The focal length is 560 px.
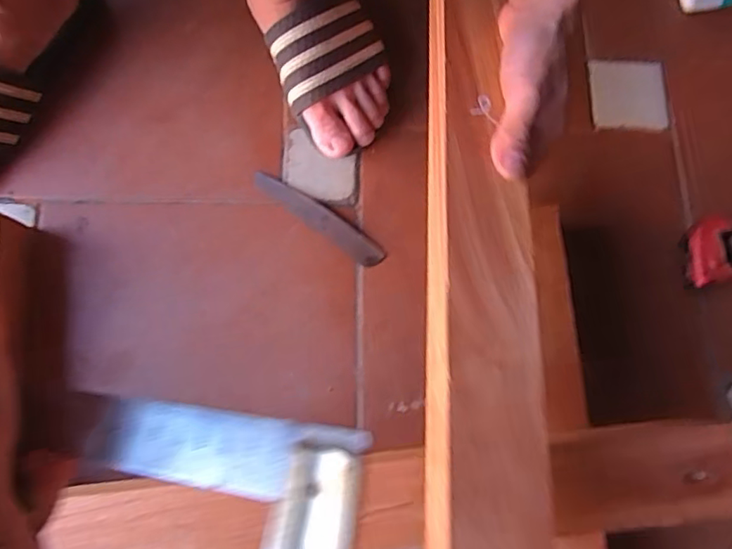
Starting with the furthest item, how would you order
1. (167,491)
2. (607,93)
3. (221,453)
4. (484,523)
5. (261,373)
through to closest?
(607,93)
(261,373)
(167,491)
(484,523)
(221,453)

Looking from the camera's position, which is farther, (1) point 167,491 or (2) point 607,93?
(2) point 607,93

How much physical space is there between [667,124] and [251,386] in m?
0.46

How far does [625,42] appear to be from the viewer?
1.997 ft

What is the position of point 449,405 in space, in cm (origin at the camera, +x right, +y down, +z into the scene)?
(4.4, 7.1, 32.4)

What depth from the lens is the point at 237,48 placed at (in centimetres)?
55.0

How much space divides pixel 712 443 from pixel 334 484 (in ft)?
1.04

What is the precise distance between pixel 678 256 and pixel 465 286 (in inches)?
11.64

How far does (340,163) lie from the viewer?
1.719 ft

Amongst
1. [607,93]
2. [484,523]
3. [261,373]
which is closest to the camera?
[484,523]

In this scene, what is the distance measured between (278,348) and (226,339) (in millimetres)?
47

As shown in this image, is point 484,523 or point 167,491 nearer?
point 484,523

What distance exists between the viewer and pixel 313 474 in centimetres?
19.0

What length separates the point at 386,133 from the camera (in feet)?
1.77

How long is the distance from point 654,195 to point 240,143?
0.40 metres

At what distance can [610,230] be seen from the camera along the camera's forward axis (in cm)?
53.5

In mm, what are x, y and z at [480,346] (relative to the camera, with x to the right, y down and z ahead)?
(65, 40, 338)

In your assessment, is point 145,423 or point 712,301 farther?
point 712,301

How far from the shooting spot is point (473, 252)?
35.5 cm

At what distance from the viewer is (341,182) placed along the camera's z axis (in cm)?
52.1

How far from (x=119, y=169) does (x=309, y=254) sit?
20.7cm

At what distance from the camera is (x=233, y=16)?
55.3cm

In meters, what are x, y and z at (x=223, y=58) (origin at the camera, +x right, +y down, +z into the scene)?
(-0.149, -0.225, 0.550)
